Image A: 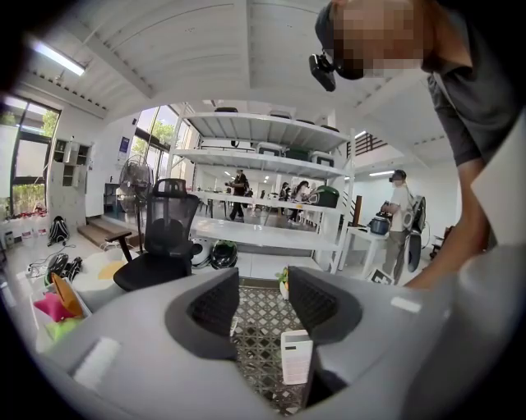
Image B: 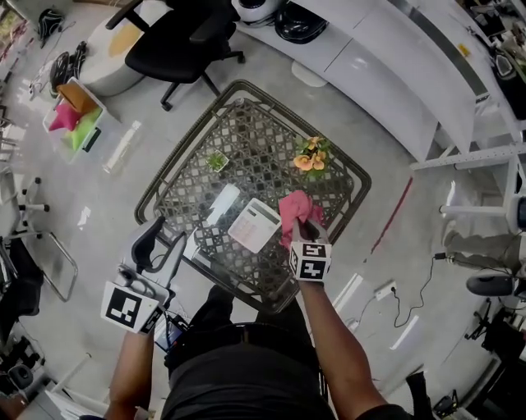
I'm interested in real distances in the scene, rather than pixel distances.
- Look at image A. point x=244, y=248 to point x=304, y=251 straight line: 1.0 m
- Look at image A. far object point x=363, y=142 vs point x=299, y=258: Point x=363, y=142
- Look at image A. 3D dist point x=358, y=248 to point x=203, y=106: 7.6 m
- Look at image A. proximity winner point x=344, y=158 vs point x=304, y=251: Point x=344, y=158
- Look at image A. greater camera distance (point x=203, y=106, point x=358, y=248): Point x=203, y=106
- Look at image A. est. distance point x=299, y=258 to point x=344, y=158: 1.6 m
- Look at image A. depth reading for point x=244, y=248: 1.8 m
